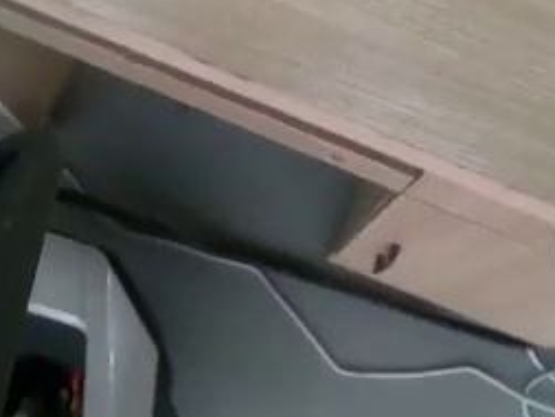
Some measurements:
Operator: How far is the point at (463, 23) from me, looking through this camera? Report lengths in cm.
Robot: I'd say 44.2 cm.
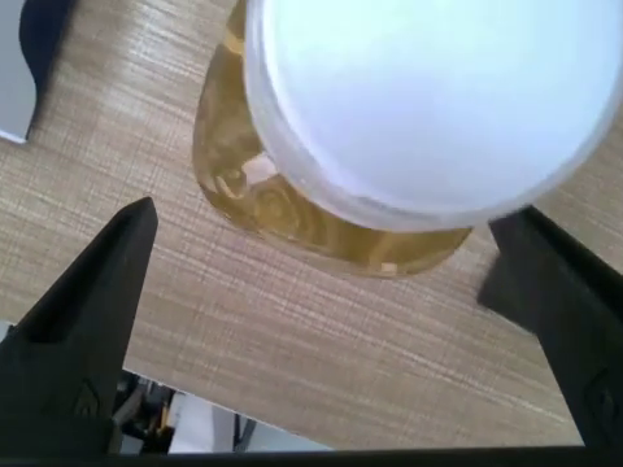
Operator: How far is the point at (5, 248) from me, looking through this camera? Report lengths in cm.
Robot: I'd say 20.7 cm.
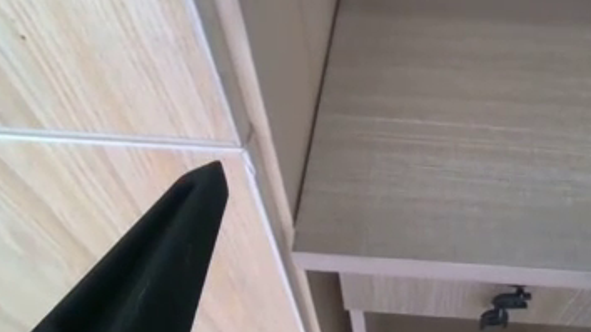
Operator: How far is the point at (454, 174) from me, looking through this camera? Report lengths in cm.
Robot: I'd say 42.1 cm.
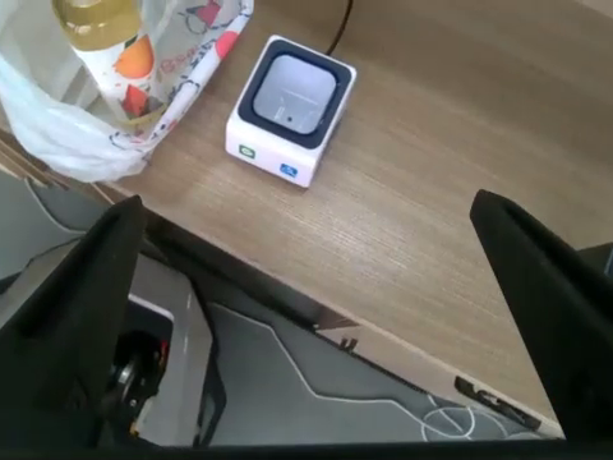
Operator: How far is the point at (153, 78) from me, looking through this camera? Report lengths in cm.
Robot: I'd say 38.4 cm.
